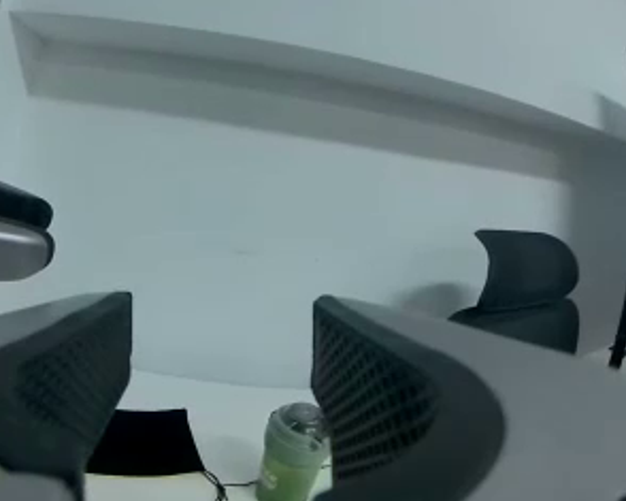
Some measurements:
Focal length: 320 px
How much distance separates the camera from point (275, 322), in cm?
78.2
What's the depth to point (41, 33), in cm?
42.8
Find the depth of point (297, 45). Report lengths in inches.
20.7
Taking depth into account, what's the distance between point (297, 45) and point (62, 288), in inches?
29.1
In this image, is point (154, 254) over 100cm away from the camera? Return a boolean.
false
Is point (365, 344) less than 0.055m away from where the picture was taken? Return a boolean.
false
